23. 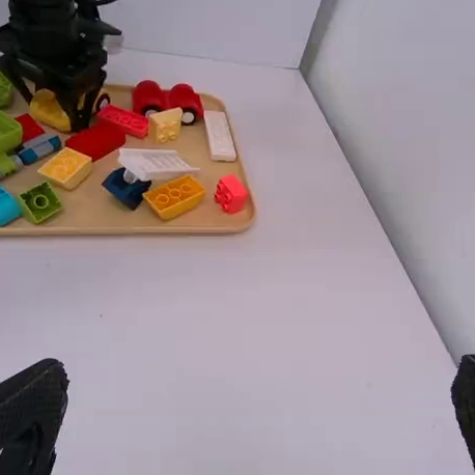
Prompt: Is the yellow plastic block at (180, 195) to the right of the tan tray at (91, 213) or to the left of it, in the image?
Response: Right

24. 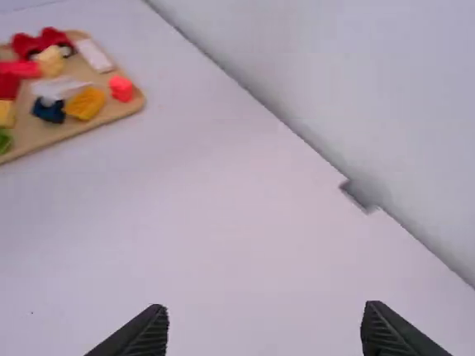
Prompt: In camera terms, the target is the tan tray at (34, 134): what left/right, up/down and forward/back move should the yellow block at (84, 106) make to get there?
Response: Left 6.5 centimetres, down 4.8 centimetres and back 2.1 centimetres

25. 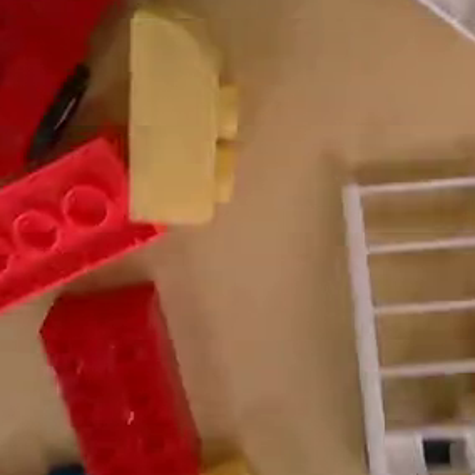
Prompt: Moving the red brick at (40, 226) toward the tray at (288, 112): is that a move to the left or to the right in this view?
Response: Right

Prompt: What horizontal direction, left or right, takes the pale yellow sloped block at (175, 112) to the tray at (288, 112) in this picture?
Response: Right

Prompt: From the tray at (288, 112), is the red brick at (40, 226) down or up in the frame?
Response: Down

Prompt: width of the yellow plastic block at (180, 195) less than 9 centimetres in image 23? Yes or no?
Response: Yes

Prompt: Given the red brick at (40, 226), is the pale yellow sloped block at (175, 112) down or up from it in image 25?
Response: Up

